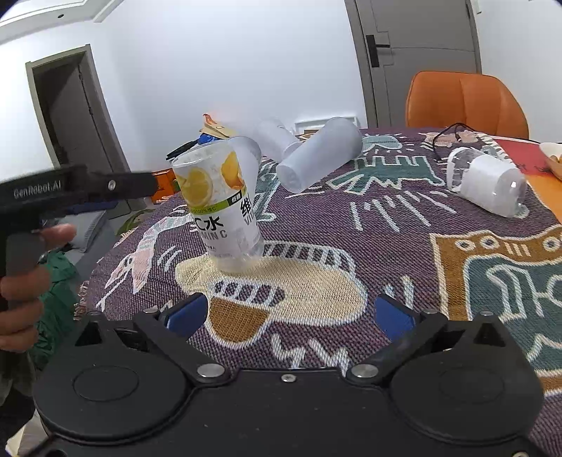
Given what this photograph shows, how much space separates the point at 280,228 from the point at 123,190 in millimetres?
208

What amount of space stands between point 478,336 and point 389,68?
5.964 feet

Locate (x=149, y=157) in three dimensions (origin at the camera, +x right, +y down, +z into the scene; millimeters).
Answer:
(-1448, -796, 2386)

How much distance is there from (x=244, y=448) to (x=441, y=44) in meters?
1.950

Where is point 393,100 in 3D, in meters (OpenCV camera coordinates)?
(0.714, -0.893, 1.499)

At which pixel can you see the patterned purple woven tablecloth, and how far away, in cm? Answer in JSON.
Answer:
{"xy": [404, 246], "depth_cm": 24.6}

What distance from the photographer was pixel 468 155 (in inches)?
10.27

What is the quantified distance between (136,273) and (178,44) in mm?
2193

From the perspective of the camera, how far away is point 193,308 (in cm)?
11.2

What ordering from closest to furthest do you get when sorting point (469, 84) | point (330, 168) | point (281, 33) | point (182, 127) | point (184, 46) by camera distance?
point (330, 168) < point (469, 84) < point (281, 33) < point (184, 46) < point (182, 127)

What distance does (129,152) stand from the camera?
2414 millimetres

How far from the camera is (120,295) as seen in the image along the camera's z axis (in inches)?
10.93

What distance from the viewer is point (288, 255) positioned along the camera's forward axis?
27.9 cm

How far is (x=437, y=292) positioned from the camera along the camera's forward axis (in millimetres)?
189

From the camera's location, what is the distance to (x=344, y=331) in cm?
18.8

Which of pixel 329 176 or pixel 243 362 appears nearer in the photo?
pixel 243 362

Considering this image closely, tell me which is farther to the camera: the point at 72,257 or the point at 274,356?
the point at 72,257

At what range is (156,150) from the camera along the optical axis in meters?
2.310
